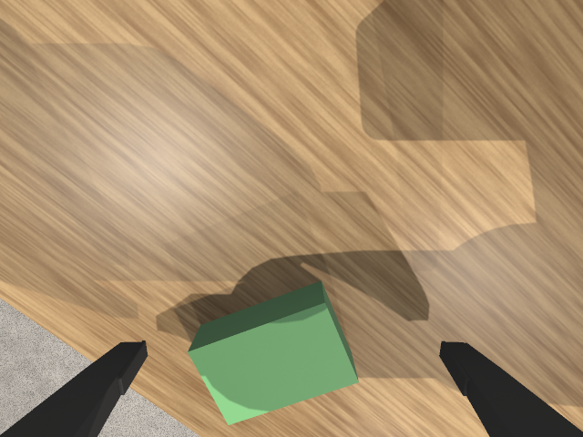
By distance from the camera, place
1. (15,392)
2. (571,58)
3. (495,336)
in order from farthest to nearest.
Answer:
(15,392) > (495,336) > (571,58)

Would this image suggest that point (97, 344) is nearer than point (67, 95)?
No

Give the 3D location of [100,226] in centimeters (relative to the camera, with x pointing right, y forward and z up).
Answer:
(-6.4, 11.5, -0.3)

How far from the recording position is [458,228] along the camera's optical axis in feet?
0.371

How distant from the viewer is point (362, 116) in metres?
0.105

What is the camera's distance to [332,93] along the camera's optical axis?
10.3 cm

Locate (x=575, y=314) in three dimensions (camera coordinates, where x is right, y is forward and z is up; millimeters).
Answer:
(100, 121, -34)

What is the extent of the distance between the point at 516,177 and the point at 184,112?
106mm

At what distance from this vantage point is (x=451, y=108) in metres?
0.104

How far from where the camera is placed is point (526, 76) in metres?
0.101

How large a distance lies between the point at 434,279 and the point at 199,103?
96 millimetres

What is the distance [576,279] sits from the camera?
0.117 meters

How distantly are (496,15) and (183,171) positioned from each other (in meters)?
0.102

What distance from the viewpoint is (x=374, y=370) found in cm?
12.8

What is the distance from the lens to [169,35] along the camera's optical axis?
0.326ft

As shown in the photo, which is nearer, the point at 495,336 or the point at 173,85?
the point at 173,85

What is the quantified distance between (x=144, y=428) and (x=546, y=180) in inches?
57.88

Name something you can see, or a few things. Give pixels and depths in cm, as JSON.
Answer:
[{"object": "block", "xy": [273, 354], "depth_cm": 10.8}]
